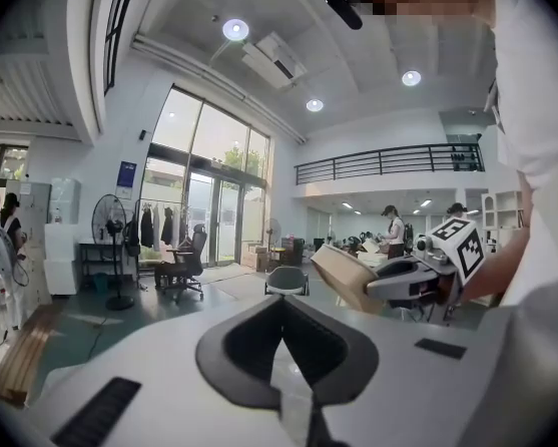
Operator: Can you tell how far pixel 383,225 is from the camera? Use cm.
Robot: The camera is 542.6 cm from pixel 383,225.
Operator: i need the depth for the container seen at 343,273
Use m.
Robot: I'd say 0.215 m.
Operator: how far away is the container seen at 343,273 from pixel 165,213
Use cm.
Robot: Close to 324.5 cm.
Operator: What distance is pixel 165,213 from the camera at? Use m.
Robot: That's 2.516 m.
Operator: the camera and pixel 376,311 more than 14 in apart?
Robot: No
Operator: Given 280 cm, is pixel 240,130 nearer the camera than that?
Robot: No
